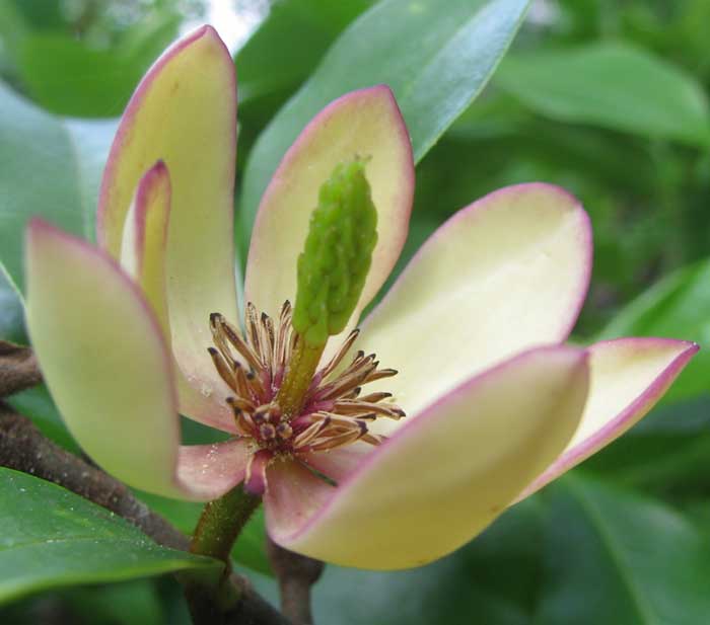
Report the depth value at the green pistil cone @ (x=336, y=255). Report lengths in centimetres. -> 7.6
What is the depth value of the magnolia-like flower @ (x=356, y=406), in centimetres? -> 8.0
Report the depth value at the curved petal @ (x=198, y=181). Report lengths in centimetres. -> 8.0
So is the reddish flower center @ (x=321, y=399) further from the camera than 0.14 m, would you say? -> No.
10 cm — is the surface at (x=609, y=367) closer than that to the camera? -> Yes.
